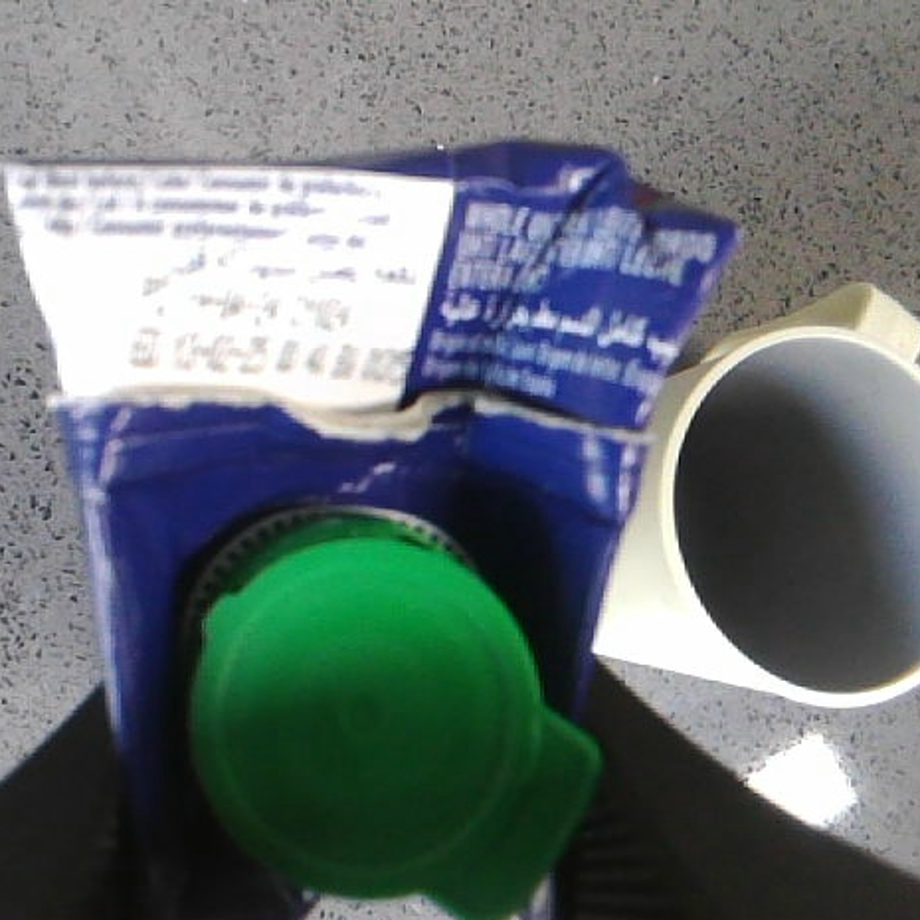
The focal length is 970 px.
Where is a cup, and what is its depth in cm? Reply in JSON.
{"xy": [802, 558], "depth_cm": 26.6}
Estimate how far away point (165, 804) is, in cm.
8.7
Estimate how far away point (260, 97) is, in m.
0.312
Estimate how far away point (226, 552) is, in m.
0.086
